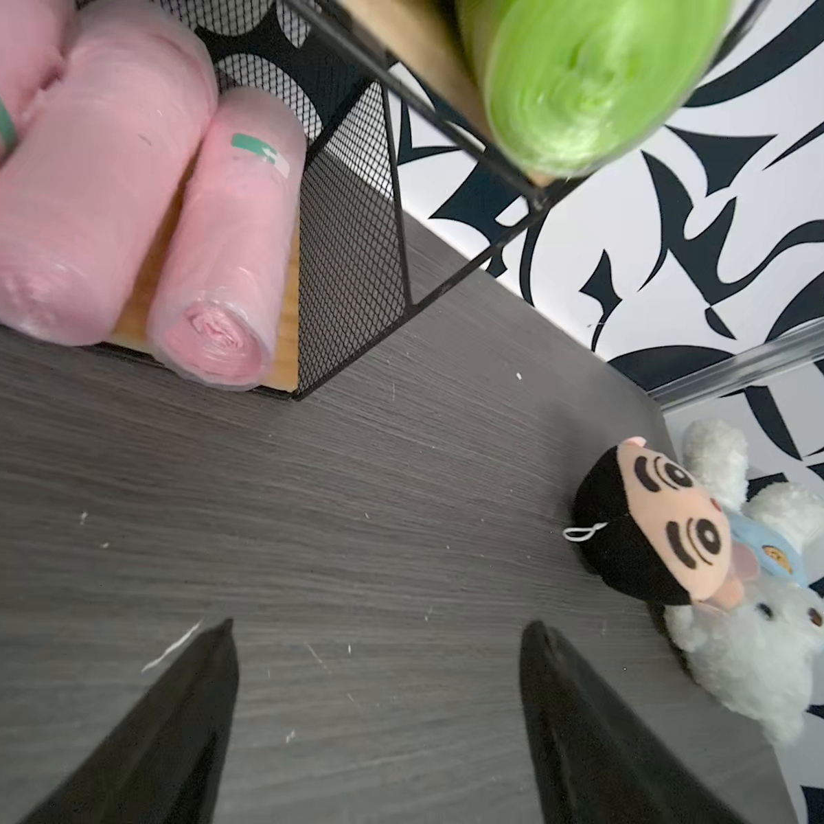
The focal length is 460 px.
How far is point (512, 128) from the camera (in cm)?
9.6
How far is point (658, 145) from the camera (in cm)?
41.9
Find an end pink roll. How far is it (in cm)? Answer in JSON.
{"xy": [213, 318], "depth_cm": 17.1}
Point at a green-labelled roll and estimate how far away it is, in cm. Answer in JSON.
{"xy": [584, 70], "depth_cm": 8.5}
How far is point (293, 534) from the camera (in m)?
0.22
